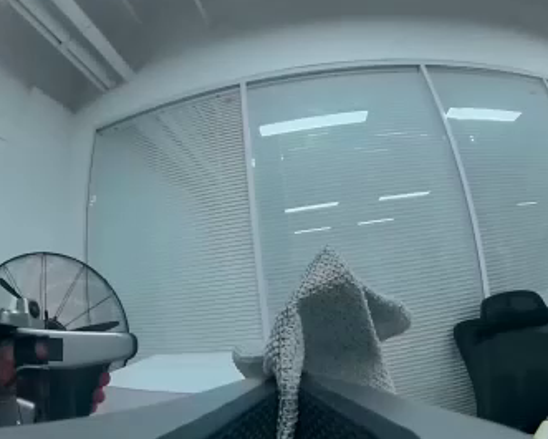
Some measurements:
closest to lens, pixel (254, 299) or pixel (168, 144)	Pixel (254, 299)
shallower of pixel (432, 393) and pixel (111, 252)	Pixel (432, 393)
pixel (432, 393)–pixel (509, 368) distance	371 millimetres
